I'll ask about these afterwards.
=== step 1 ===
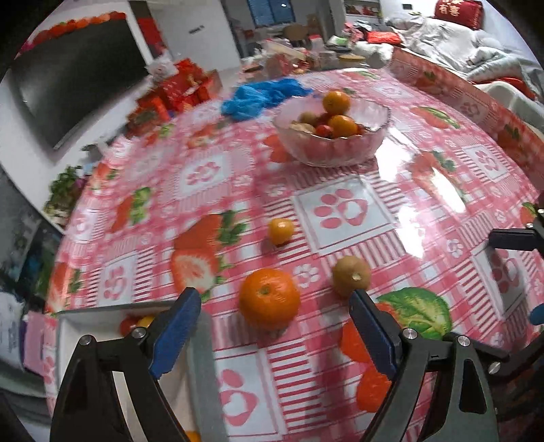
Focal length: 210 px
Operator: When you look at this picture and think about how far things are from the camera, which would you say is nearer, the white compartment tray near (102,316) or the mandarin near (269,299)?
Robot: mandarin
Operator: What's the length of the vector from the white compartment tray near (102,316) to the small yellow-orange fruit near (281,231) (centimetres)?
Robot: 18.5
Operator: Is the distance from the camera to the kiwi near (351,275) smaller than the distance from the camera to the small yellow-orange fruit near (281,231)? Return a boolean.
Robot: True
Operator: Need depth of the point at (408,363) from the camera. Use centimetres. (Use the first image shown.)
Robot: 5.2
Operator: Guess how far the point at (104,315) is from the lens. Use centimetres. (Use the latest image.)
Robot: 13.4
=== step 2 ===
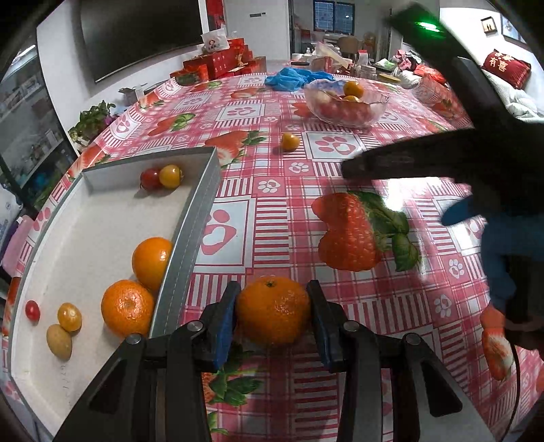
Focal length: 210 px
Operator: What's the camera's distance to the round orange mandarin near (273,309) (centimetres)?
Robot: 9.0
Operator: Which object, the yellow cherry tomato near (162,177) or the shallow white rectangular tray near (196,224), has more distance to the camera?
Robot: yellow cherry tomato
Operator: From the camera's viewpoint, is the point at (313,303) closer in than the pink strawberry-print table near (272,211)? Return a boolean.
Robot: True
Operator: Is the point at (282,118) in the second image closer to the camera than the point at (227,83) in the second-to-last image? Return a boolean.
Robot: True
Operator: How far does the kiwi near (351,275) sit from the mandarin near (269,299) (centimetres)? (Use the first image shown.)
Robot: 5.1
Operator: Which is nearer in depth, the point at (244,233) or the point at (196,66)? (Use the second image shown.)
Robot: point at (244,233)
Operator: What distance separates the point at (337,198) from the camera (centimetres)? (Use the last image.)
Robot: 17.7
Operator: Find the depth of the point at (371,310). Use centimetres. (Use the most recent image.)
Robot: 11.8
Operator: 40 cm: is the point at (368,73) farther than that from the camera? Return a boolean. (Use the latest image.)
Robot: True
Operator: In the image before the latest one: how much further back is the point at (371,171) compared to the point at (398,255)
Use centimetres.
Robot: 5.3
